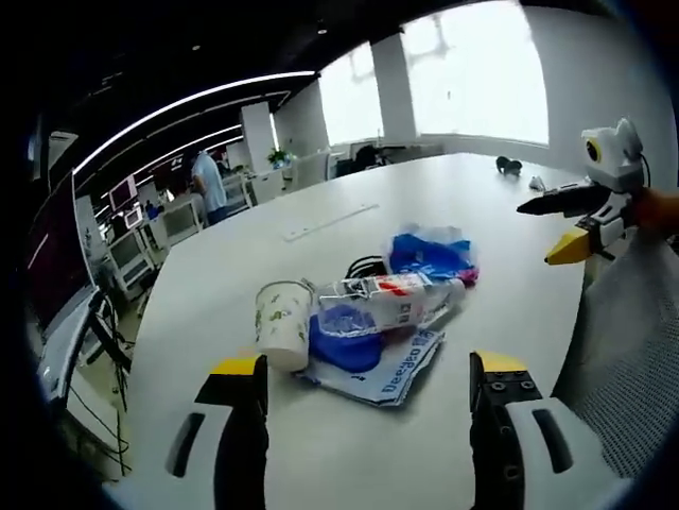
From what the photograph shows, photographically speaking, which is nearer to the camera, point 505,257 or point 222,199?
point 505,257

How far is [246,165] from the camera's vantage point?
4.962 m

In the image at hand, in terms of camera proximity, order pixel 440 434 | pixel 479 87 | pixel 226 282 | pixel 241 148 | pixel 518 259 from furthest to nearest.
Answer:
pixel 241 148 → pixel 479 87 → pixel 226 282 → pixel 518 259 → pixel 440 434

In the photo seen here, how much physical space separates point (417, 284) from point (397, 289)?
0.084 ft

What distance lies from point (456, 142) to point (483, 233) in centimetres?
239.3

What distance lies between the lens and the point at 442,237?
33.8cm

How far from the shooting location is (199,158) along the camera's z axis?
178.4 cm

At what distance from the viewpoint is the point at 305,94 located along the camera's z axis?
405.7 cm

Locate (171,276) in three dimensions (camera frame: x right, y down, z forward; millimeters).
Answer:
(-573, 44, 496)

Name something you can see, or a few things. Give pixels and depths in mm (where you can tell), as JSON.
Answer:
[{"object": "white bench", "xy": [350, 228], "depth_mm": 536}, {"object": "blue packet", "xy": [432, 255], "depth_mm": 326}, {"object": "blue lid", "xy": [346, 340], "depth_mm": 239}, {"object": "clear plastic bottle", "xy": [396, 294]}, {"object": "printed bag", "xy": [398, 369], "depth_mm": 195}, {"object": "paper cup", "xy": [282, 324], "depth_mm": 200}]

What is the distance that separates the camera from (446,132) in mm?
2282

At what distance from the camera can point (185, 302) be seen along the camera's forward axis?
1.218 ft

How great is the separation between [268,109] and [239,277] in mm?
6103

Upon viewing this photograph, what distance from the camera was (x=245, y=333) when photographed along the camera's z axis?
28.3 cm

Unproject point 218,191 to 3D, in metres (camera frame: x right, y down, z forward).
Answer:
(-1.605, -0.785, 2.056)

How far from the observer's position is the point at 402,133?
2742 mm

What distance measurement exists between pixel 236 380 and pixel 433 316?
23.3cm

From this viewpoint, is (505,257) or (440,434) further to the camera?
(505,257)
